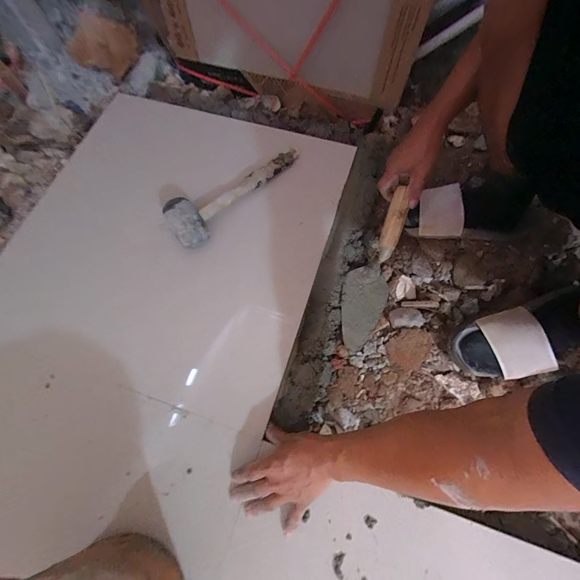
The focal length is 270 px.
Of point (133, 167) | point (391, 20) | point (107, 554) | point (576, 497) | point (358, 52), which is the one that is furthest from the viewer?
point (133, 167)

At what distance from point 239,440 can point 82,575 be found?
7.94 inches

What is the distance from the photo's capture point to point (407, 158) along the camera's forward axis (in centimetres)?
42.9

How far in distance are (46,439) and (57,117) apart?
75.4 centimetres

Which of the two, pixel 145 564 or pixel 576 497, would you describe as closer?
pixel 576 497

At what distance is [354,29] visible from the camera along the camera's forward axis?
21.28 inches

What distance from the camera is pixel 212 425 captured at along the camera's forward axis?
429mm

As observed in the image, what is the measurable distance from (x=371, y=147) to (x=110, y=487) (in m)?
0.773

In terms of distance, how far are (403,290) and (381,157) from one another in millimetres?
286

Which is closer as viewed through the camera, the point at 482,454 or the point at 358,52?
the point at 482,454

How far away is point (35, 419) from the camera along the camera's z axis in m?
0.423

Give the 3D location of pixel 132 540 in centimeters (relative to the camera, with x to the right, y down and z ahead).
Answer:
(-20.9, 33.3, 36.3)

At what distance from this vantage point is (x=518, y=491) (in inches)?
6.98

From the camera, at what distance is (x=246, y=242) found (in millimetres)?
528

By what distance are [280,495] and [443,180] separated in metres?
0.677

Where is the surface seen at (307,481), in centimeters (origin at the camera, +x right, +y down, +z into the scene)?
(2.2, 24.7, 35.1)

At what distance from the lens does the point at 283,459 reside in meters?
0.360

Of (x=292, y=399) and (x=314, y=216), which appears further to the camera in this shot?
(x=314, y=216)

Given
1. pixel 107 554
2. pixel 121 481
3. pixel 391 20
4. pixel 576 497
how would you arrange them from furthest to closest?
pixel 391 20 → pixel 121 481 → pixel 107 554 → pixel 576 497

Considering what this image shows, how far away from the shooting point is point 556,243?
533 mm

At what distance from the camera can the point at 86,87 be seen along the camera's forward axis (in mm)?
804

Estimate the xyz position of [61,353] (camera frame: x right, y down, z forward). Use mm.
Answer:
(-400, 111, 477)

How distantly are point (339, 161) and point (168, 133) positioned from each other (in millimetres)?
404
